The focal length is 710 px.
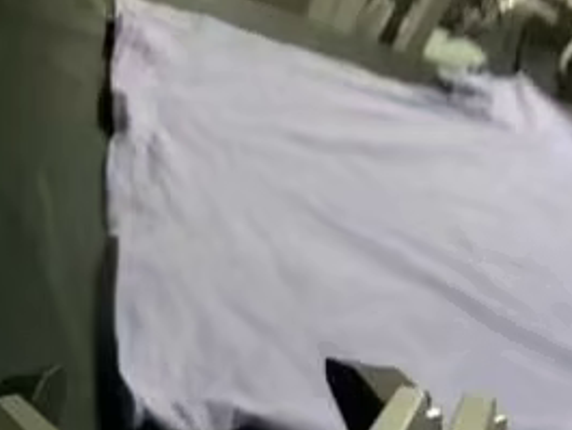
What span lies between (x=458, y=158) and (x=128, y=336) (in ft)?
0.984

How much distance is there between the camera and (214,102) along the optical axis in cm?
44.1

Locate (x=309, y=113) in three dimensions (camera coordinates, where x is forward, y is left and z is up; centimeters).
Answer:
(47.3, -1.4, 6.6)

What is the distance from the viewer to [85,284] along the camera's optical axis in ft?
0.939

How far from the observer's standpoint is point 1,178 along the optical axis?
0.317 metres

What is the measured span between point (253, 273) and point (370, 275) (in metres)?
0.064

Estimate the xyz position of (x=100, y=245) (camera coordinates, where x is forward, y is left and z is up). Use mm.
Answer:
(307, 83, -13)

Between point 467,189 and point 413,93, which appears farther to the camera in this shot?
point 413,93

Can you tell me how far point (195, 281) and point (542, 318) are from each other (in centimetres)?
18.7

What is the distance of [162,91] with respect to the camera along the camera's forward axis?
431mm

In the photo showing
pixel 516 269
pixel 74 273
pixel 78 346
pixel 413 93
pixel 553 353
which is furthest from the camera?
pixel 413 93

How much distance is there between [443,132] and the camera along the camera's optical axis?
519 millimetres

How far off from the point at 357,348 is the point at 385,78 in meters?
0.305

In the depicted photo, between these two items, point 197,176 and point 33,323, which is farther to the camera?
point 197,176

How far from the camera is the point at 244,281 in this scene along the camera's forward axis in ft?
1.055

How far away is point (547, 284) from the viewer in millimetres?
415

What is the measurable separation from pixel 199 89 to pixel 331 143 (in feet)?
0.293

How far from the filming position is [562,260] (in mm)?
441

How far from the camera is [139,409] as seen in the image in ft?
0.795

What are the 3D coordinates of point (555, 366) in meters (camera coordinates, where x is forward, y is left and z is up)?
(0.359, -0.125, -0.071)

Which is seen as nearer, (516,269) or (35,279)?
(35,279)

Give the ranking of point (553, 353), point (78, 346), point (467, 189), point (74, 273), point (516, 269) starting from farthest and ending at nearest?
1. point (467, 189)
2. point (516, 269)
3. point (553, 353)
4. point (74, 273)
5. point (78, 346)
